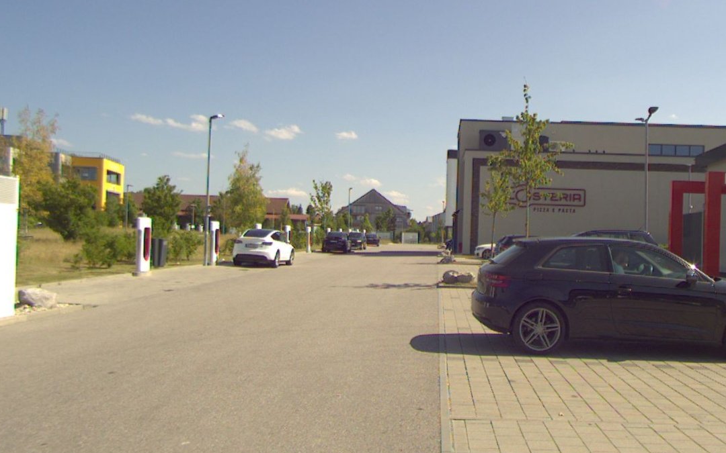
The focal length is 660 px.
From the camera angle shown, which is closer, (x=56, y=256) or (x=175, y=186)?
(x=56, y=256)

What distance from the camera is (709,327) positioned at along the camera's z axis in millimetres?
7774

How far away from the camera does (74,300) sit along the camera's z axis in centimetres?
1357

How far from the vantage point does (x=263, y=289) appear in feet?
53.1

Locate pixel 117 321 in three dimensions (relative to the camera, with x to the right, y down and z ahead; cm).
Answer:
(-379, 142, 1064)

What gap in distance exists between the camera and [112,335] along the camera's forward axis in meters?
9.28

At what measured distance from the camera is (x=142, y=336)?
925 cm

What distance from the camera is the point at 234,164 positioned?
72.4 metres

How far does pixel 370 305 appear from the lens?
12.7 m

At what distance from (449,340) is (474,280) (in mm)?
824

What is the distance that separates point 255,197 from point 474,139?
28151 mm

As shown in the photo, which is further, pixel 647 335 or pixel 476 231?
pixel 476 231

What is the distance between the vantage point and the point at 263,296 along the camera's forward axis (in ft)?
47.1

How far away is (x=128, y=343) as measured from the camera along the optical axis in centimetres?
874

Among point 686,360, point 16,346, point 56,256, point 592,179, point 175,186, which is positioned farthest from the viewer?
point 175,186

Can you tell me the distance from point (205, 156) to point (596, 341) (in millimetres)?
22440

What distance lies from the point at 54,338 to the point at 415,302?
6.36 m

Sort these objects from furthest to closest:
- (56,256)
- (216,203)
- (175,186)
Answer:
(216,203) > (175,186) > (56,256)

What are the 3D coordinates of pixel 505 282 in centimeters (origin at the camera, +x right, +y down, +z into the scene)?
(174, 66, 792)

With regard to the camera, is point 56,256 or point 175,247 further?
point 175,247

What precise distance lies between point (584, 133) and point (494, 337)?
4145 cm

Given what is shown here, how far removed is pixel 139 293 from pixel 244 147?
58.9 meters

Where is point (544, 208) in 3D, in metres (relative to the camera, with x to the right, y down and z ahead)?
(12.25, -1.18, 43.84)
